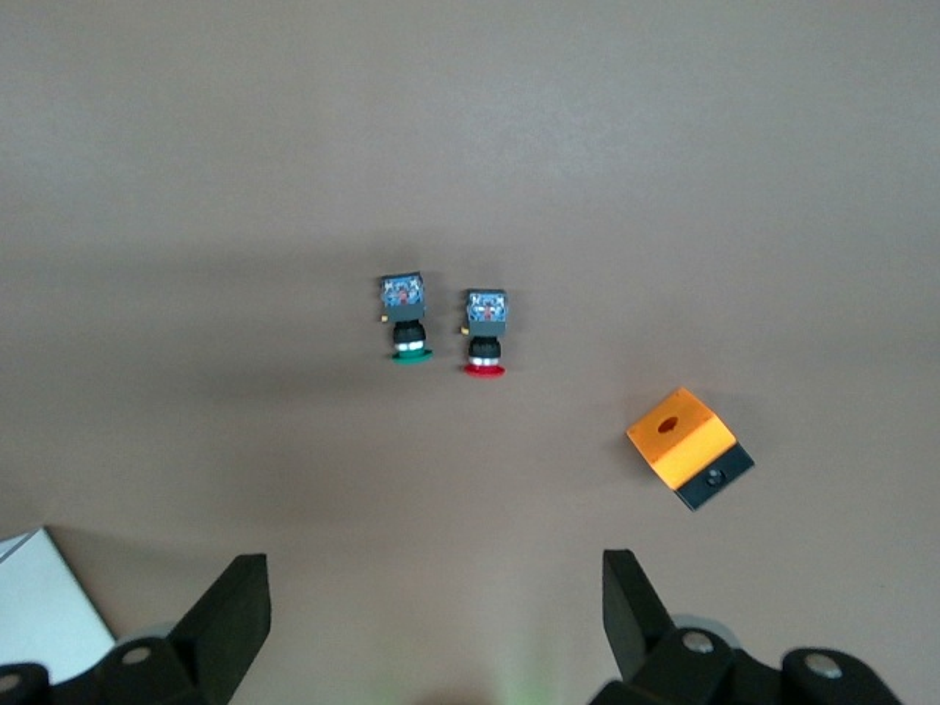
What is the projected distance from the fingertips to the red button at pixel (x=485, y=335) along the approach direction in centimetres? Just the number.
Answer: 34.9
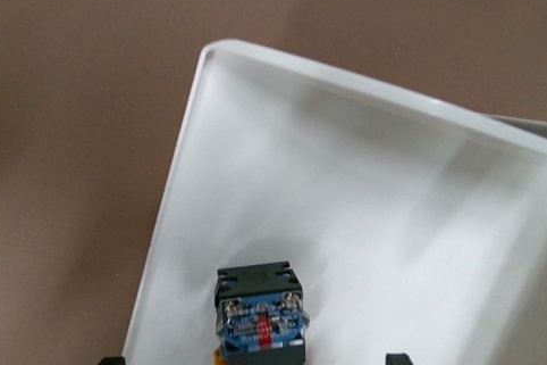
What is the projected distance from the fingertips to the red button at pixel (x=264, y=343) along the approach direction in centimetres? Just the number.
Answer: 1.7
